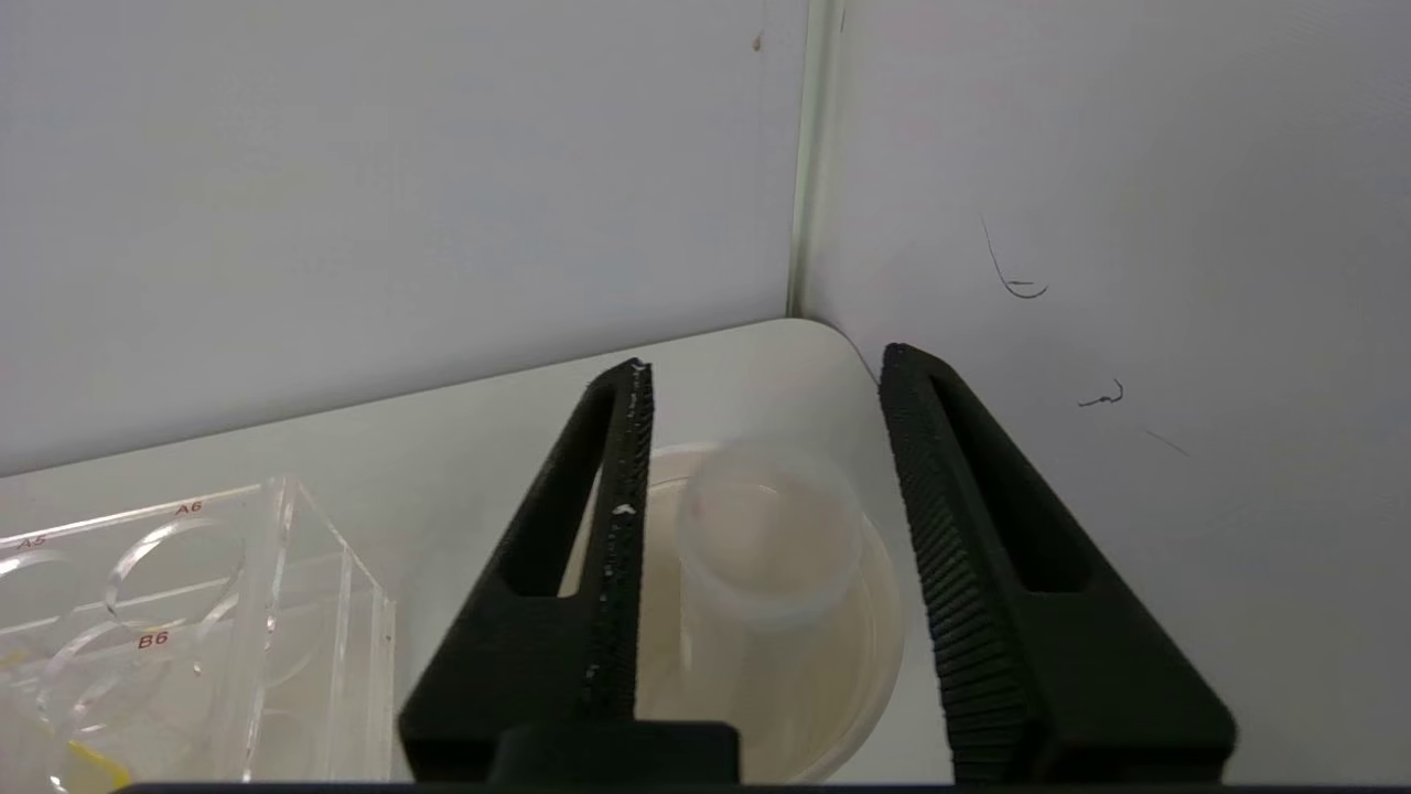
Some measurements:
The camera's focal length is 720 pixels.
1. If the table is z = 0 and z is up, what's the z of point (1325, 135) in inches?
About 6.6 inches.
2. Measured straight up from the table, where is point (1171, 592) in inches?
About 2.9 inches.
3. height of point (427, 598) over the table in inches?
About 0.0 inches.
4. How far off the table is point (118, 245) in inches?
About 3.4 inches.
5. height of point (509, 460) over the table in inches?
About 0.0 inches.
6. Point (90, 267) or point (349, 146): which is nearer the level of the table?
Point (90, 267).
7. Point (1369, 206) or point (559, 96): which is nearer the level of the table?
Point (559, 96).
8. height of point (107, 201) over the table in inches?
About 4.0 inches.
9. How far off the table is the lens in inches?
About 8.7 inches.
